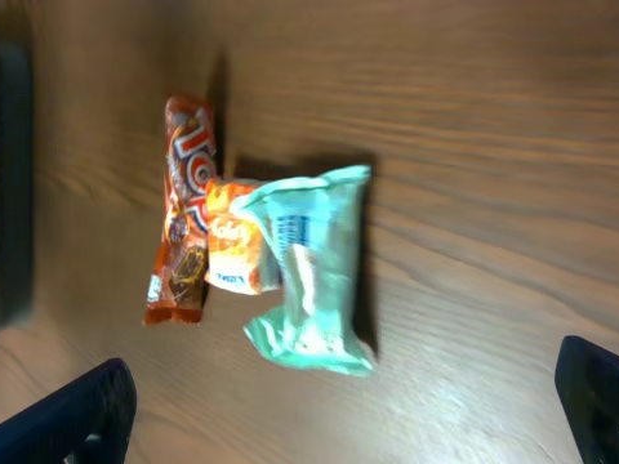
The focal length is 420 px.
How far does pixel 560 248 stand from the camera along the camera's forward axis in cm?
19.7

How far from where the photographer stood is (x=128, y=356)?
0.412 metres

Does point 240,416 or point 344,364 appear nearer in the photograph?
point 344,364

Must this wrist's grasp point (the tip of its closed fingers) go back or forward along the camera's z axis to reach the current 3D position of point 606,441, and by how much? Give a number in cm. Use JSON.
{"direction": "back", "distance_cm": 1.8}

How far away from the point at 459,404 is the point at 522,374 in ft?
0.133

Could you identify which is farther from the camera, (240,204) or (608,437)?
(240,204)

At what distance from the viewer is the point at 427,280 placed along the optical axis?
23.7 cm

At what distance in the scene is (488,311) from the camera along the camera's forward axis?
0.719 ft

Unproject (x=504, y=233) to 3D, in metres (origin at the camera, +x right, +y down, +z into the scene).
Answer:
(0.102, 0.001, 0.211)

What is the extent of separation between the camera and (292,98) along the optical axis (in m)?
0.278

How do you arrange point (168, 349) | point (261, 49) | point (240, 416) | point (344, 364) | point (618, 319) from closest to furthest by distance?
point (618, 319) < point (344, 364) < point (261, 49) < point (240, 416) < point (168, 349)

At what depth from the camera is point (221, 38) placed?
1.012 feet

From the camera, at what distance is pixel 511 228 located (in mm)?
209

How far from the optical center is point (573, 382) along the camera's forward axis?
8.2 centimetres

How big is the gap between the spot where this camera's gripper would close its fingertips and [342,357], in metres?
0.155

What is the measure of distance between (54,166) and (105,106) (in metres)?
0.112

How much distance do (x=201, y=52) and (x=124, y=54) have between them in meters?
0.099

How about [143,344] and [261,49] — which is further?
[143,344]

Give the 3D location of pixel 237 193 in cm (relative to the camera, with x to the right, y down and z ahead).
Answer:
(-4.5, -2.4, 27.1)

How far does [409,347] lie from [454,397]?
0.121 ft

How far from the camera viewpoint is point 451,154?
0.223 meters

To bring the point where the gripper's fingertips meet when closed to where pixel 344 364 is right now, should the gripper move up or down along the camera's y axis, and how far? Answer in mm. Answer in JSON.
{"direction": "down", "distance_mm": 44}

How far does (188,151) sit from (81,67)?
0.211 meters

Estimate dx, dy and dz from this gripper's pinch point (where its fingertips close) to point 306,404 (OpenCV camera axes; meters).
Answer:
(-0.007, 0.087, 0.200)

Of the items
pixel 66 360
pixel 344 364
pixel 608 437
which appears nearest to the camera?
pixel 608 437

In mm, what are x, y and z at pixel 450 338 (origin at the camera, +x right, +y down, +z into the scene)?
(80, 60, 232)

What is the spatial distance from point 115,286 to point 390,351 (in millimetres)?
285
